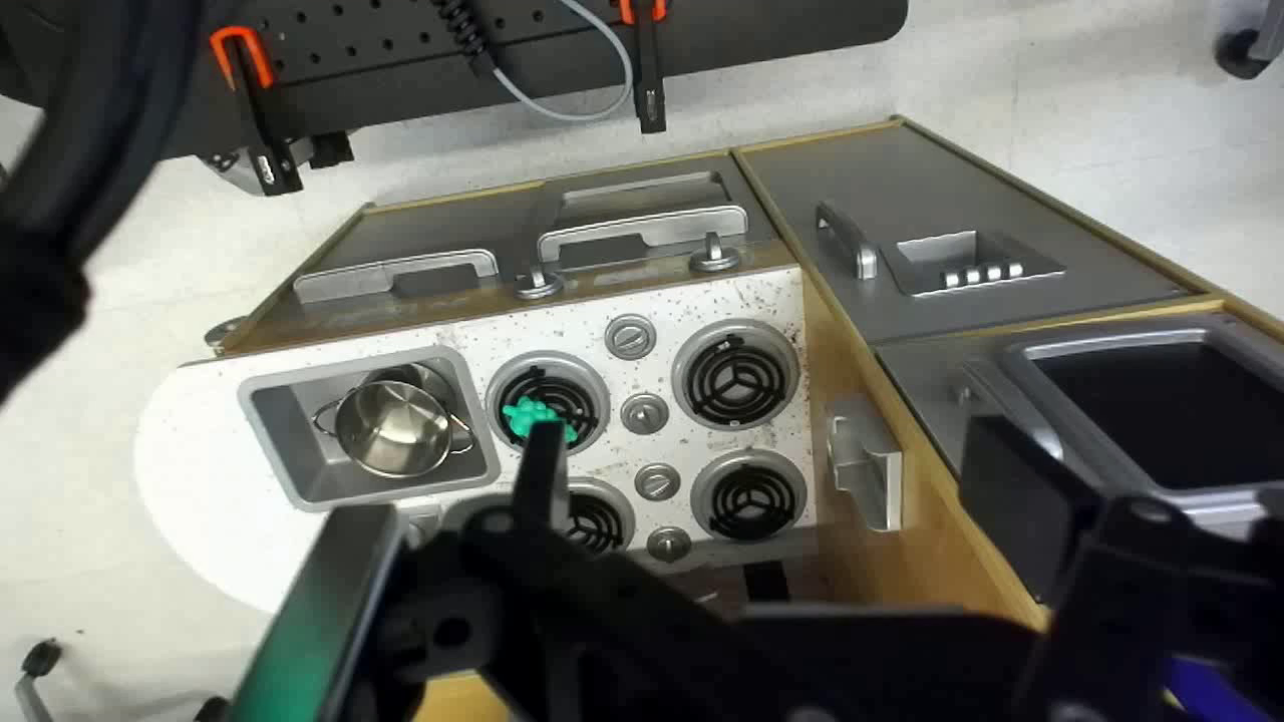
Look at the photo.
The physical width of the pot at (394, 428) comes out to 5 inches.
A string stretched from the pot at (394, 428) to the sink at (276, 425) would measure 5 inches.
